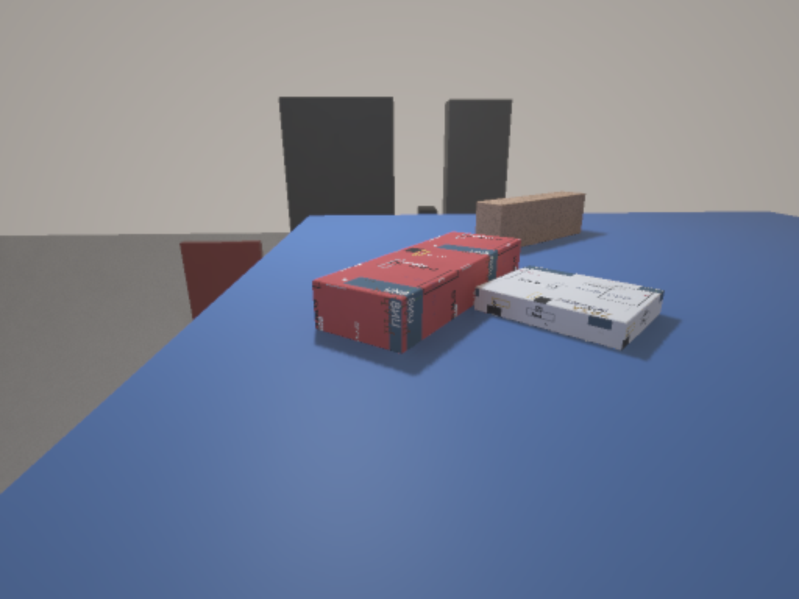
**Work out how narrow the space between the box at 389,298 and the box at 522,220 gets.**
10.1 cm.

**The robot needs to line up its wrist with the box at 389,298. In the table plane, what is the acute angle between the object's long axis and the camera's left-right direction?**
56°.

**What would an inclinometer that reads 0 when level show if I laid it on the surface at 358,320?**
90°.

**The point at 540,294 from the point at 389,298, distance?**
15.3 cm.

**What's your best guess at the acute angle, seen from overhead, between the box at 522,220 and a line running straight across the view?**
39°.

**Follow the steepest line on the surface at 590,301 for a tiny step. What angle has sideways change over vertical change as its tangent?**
90°.

